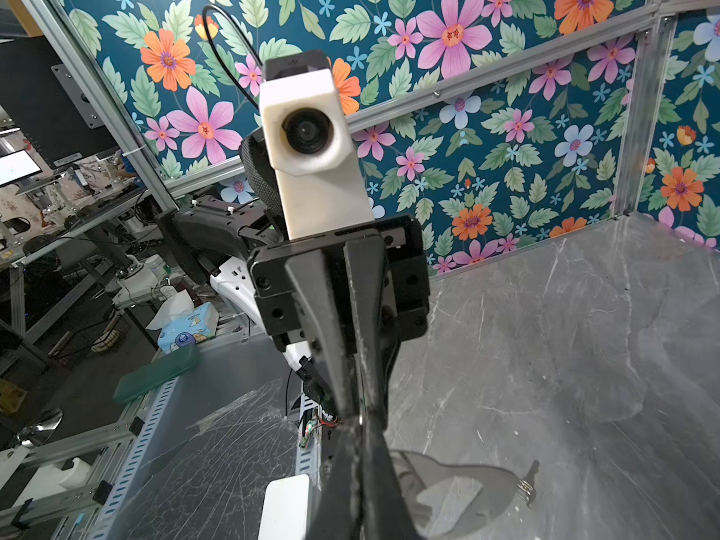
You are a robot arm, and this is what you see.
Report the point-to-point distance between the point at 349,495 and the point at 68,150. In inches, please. My estimate is 35.7 inches.
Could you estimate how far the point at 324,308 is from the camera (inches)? The depth is 5.2 inches.
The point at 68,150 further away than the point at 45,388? Nope.
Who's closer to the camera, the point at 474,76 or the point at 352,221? The point at 352,221 is nearer the lens.
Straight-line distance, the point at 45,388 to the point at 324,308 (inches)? Close to 135.8 inches.
